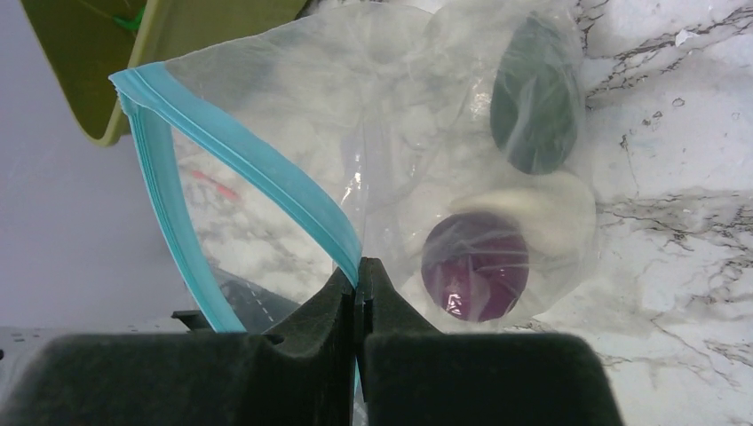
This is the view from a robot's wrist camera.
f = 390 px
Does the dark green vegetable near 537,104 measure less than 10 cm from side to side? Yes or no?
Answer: Yes
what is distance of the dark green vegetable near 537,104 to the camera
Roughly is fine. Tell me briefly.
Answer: 28 cm, roughly.
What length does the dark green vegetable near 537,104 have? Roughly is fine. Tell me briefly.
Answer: My estimate is 10 cm.
